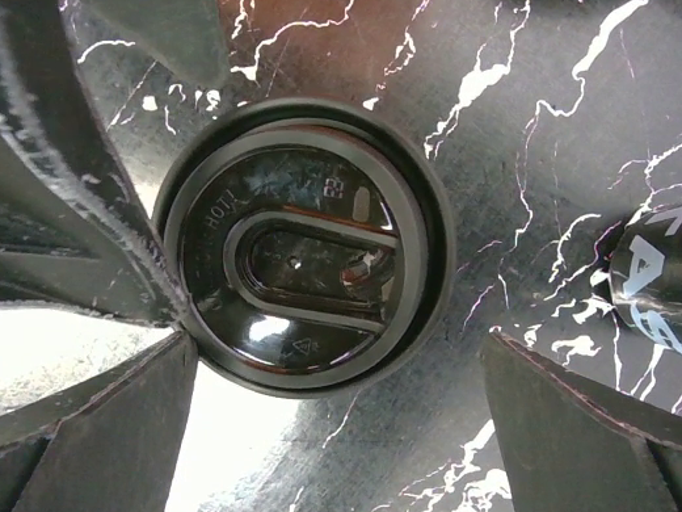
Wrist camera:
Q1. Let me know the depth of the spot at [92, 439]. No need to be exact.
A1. Roughly 3 in

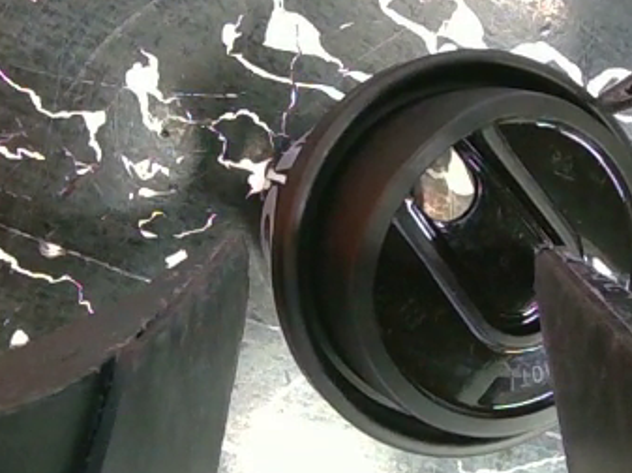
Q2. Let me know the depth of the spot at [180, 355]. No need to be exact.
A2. Roughly 4 in

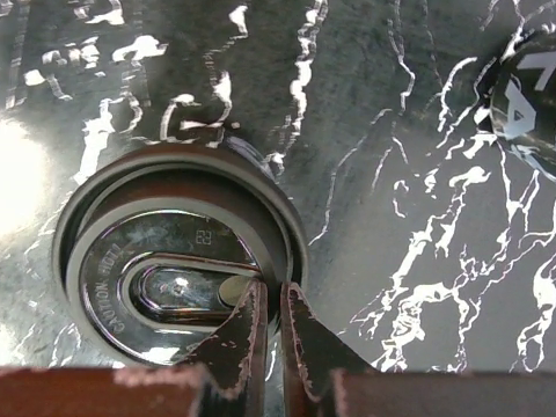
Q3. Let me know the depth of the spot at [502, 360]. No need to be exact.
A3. Roughly 12 in

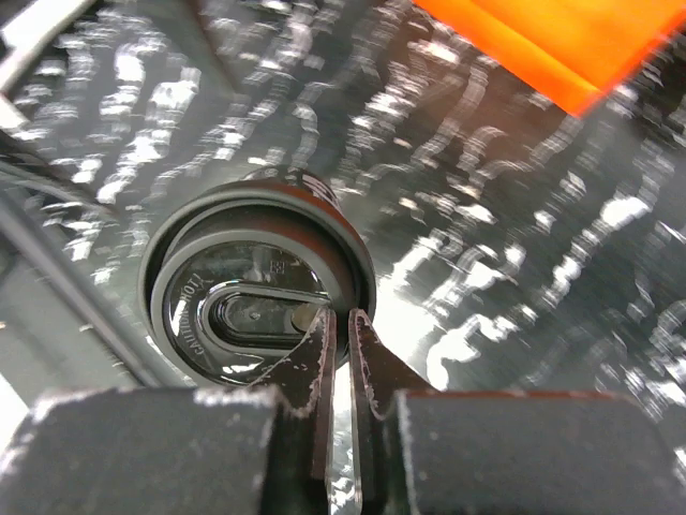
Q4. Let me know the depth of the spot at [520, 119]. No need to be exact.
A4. Roughly 12 in

